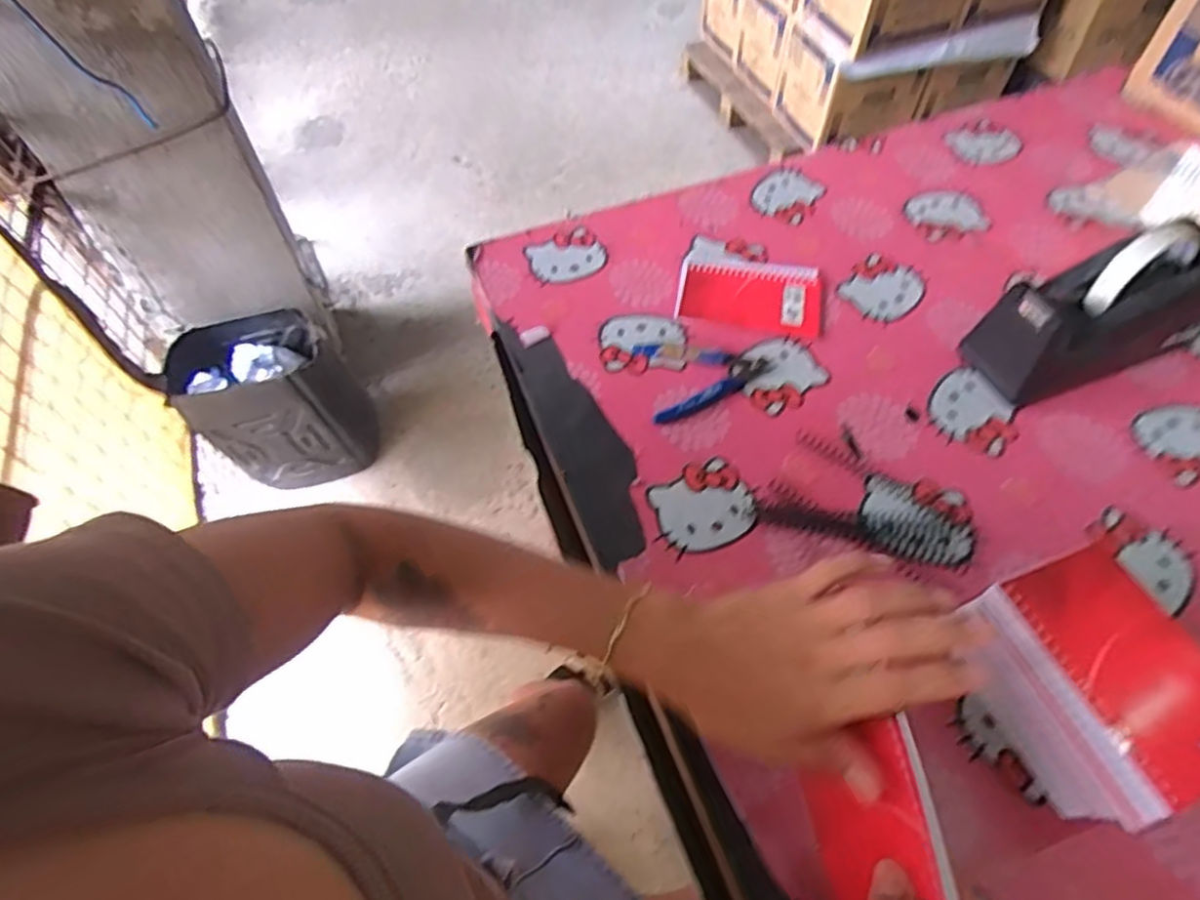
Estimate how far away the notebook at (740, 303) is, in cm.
64.6
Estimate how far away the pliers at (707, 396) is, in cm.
59.3
